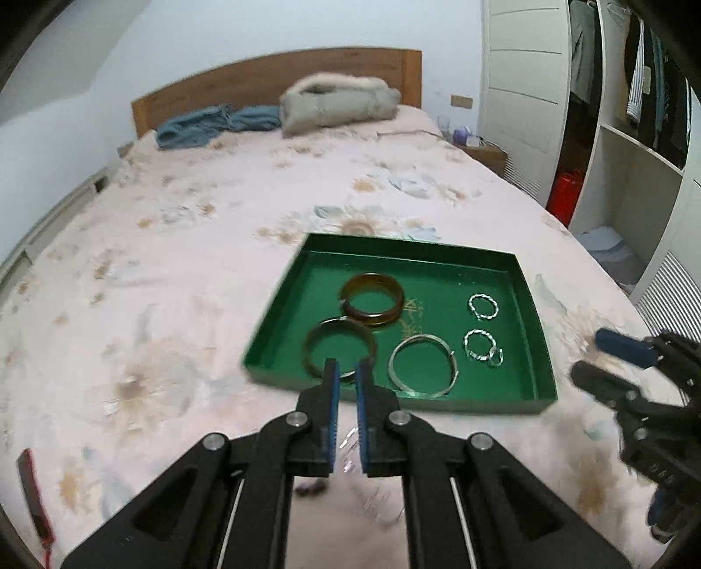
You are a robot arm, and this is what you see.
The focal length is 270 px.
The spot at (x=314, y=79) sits 97.8 centimetres from the camera.
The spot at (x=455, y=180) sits 61.4 centimetres from the camera.
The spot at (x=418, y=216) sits 46.3 centimetres from the camera.
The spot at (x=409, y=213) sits 47.0 centimetres from the camera.
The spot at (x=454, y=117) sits 143.3 centimetres from the camera.
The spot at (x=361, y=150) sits 80.9 centimetres from the camera.
